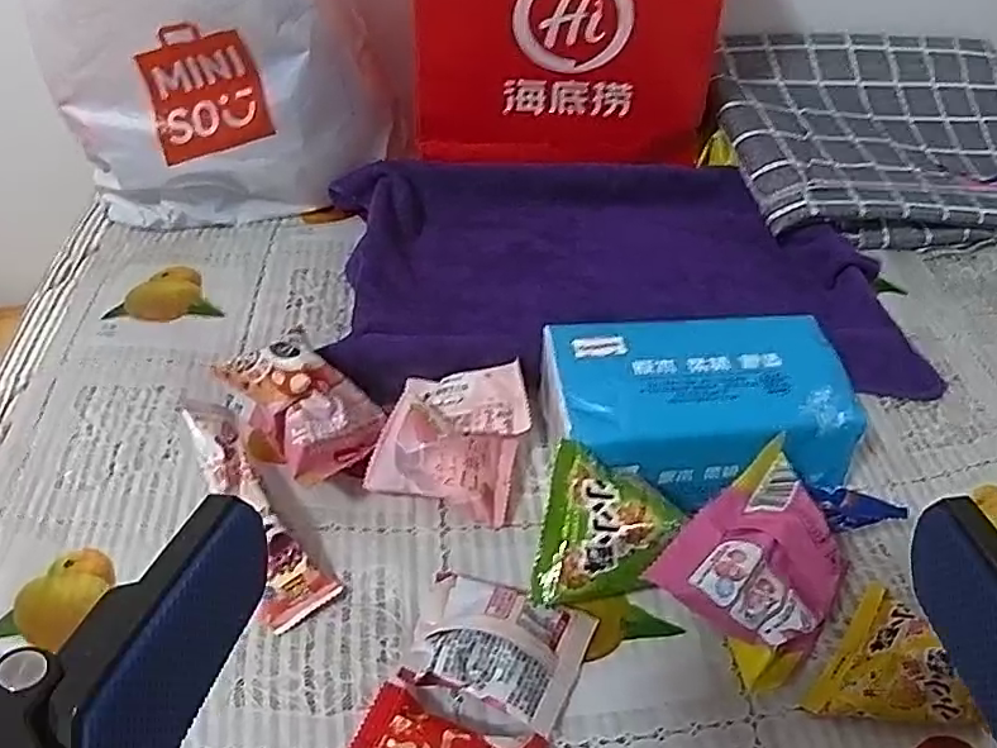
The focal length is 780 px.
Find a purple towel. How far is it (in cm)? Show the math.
Position in the image: (467, 261)
Opposite edges: (348, 280), (869, 280)
Apparent size = 869 - 348 = 521 px
True size ≈ 34.8 cm
Distance from the camera = focal length × true size / apparent size = 780 × 34.8 / 521 = 52.1 cm
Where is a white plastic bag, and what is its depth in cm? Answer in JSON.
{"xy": [194, 27], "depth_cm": 45.2}
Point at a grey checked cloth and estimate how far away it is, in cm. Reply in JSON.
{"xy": [904, 141], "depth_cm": 66.1}
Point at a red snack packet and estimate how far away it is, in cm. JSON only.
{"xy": [320, 420], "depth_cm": 36.3}
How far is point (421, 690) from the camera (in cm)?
27.4
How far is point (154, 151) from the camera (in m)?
0.498
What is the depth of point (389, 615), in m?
0.322
